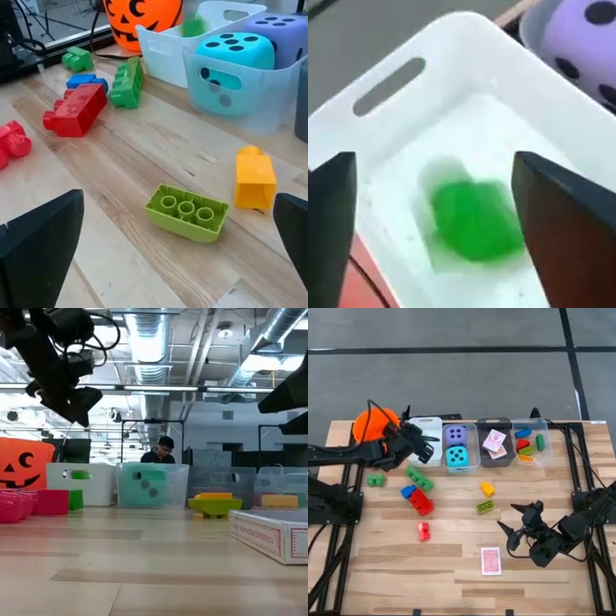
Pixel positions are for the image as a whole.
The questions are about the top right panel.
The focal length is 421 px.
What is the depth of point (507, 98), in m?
0.296
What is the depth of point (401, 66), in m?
0.286
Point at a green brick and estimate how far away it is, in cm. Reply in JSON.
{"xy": [475, 222], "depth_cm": 24.5}
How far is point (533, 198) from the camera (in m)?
0.093
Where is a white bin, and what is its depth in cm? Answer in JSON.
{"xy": [542, 132], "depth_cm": 27.8}
